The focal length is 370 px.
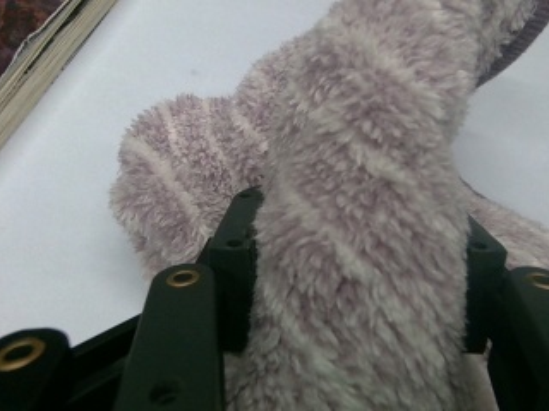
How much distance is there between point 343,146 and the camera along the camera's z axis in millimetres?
69

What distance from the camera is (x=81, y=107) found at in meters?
0.16

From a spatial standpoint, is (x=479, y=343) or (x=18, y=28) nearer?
(x=479, y=343)

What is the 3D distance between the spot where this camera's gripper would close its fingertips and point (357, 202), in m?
0.05

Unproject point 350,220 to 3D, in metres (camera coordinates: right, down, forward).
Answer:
(0.014, 0.003, 0.065)

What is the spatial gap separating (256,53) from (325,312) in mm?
145

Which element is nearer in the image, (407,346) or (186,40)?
(407,346)

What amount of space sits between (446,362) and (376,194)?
32 millimetres

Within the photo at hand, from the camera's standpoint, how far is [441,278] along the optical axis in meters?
0.06

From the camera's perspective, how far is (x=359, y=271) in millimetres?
62

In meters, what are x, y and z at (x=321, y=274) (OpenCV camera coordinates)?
(0.008, 0.012, 0.063)

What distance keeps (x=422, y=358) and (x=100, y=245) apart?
0.11 m

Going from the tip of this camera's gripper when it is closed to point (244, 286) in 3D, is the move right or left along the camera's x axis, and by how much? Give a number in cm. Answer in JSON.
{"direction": "left", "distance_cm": 2.5}

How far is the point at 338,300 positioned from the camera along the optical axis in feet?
0.20

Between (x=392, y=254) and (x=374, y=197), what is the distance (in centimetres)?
1.0

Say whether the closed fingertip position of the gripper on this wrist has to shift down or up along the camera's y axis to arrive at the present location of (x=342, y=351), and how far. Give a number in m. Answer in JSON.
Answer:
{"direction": "down", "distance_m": 0.018}

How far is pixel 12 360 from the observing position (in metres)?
0.06

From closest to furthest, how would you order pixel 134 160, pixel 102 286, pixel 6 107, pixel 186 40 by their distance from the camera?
pixel 134 160 < pixel 102 286 < pixel 6 107 < pixel 186 40

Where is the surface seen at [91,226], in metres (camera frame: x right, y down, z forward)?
(-0.061, 0.007, 0.132)

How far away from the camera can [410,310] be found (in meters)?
0.06

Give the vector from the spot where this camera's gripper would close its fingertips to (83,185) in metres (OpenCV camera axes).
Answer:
(-0.088, -0.014, 0.029)

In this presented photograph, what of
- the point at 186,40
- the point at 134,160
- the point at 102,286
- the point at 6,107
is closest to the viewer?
the point at 134,160

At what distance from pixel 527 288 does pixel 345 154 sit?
0.04m

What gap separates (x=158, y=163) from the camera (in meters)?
0.10

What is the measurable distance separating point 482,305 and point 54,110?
0.17 meters

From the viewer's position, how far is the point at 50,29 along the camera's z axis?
0.564 feet

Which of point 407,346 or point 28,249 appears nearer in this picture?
point 407,346
